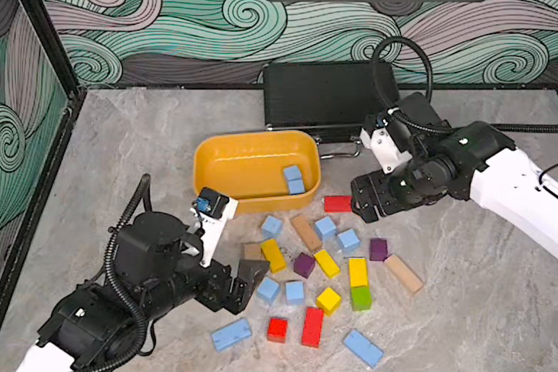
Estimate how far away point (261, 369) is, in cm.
83.2
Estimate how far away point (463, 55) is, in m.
1.22
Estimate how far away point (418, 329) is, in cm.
87.4
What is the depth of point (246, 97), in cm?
122.8
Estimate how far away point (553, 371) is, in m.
0.83
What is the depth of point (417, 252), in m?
0.96
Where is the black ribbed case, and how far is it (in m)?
(324, 75), 1.209 m
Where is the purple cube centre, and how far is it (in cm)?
(303, 263), 93.0 cm
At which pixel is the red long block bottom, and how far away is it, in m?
(312, 327), 0.874 m
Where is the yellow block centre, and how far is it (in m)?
(331, 268), 0.938 m
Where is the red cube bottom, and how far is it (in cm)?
(276, 329), 85.9 cm
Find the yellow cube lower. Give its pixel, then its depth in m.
(329, 301), 0.883 m
